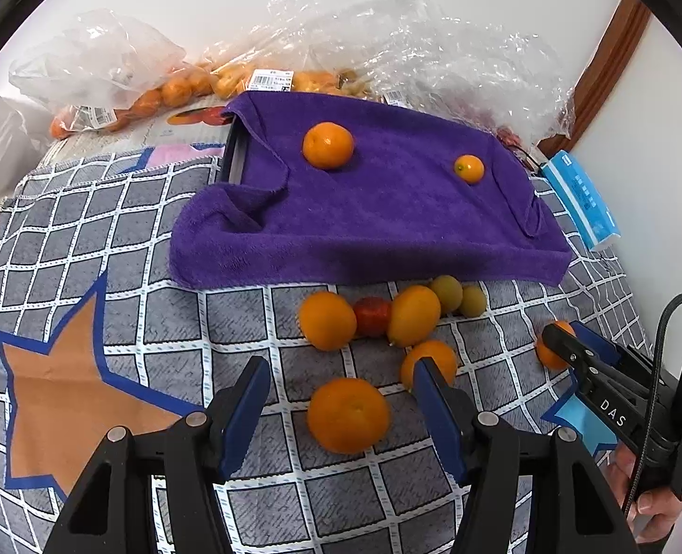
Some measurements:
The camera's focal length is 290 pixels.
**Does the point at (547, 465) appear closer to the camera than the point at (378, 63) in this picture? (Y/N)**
Y.

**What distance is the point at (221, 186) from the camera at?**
6.5 inches.

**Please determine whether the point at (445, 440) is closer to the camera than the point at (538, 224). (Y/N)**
Y.

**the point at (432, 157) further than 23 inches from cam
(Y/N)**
N.

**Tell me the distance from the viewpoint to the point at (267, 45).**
10.3 inches.

